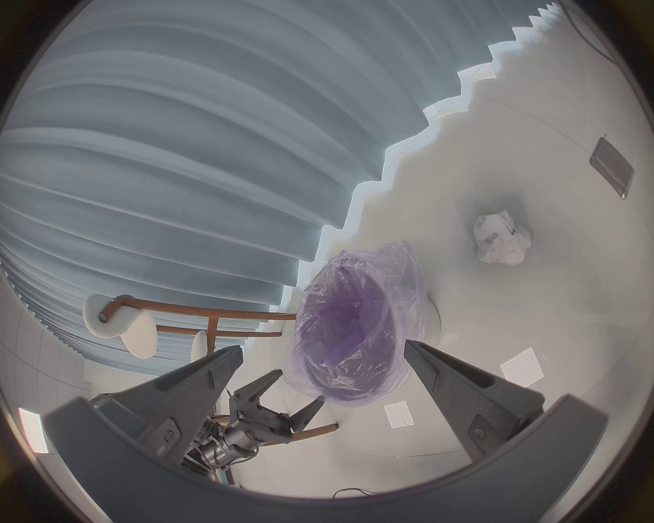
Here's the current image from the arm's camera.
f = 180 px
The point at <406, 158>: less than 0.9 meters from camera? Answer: yes
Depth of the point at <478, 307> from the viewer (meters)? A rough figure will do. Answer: 0.29 meters
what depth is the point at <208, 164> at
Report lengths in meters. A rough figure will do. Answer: 0.35 meters
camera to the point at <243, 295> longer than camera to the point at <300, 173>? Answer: yes
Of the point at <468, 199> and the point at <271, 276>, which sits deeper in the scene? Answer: the point at <271, 276>
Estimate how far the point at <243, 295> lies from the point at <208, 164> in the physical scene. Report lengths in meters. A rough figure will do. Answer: 0.62 meters
